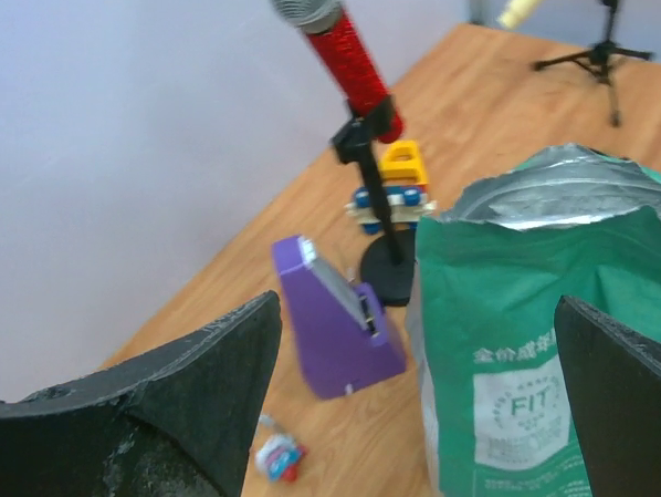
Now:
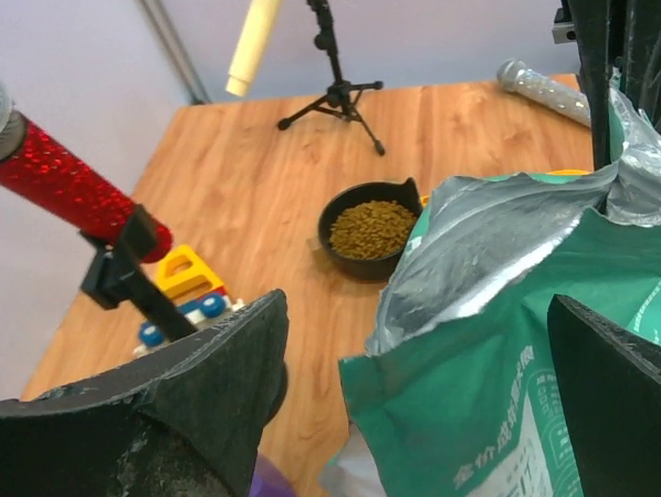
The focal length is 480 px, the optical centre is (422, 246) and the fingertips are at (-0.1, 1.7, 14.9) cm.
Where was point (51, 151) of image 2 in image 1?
[350, 35]
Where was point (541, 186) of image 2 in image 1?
[655, 184]
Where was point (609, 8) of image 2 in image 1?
out of view
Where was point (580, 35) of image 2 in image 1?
out of view
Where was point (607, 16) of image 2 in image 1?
out of view
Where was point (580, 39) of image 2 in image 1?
out of view
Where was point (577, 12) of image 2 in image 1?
out of view
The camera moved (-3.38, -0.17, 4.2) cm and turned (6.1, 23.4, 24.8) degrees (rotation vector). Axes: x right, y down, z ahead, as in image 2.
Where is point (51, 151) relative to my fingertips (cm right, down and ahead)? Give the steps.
In image 1: (350, 35)
Lens distortion: small
With the camera's turn undone = (350, 35) rotated by (-6.1, -23.4, -24.8) degrees = (45, 160)
Disparity in y = 160 - 151 = 9 px, too small to triangulate
Depth ≈ 27.9 cm
Right of the camera ≈ -21.9 cm
Down from the camera ≈ -5.6 cm
Offset = (right, down, depth) - fingertips = (-21.9, -5.6, 27.9) - (-0.1, 1.7, 14.9) = (-21.8, -7.3, 13.0) cm
Between the fingers? no
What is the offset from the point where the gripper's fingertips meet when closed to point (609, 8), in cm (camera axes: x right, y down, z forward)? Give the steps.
In image 1: out of view, so can't triangulate
Depth ≈ 18.5 cm
Right of the camera ≈ 7.3 cm
Down from the camera ≈ -9.3 cm
Offset = (right, down, depth) - fingertips = (7.3, -9.3, 18.5) - (-0.1, 1.7, 14.9) = (7.4, -11.0, 3.6) cm
Between the fingers? no
